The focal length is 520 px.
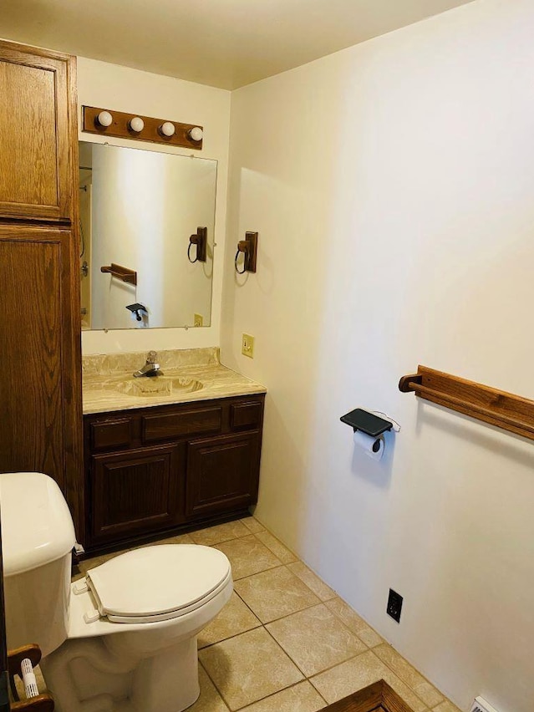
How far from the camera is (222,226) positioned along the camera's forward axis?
9.60ft

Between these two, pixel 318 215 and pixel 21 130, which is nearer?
pixel 21 130

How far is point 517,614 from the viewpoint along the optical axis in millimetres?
1552

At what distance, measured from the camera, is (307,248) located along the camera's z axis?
2.31 meters

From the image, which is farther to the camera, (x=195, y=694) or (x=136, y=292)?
(x=136, y=292)

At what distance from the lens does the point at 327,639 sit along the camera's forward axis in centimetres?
205

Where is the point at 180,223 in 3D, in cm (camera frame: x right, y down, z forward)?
(-47, -71, 279)

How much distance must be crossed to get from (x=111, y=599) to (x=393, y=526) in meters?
1.04

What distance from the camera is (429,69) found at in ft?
5.58

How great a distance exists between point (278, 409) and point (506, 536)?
4.16 feet

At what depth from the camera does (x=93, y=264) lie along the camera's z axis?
2589mm

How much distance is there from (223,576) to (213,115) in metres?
2.27

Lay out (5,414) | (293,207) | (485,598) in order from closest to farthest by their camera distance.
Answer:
(485,598) → (5,414) → (293,207)

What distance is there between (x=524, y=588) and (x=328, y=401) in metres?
1.01

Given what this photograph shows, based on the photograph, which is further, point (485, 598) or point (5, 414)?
point (5, 414)

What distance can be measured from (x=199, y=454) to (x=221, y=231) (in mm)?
1245

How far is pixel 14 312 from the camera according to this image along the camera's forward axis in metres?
1.88

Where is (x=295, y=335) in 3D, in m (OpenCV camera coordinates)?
(0.13, -0.10, 2.43)

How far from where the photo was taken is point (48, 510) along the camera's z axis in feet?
4.69

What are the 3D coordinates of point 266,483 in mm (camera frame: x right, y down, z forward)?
(-4, 678, 2765)

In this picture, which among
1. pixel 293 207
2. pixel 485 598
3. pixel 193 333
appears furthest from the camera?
pixel 193 333

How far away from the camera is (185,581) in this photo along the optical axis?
1626 millimetres

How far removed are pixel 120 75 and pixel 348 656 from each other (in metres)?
2.71
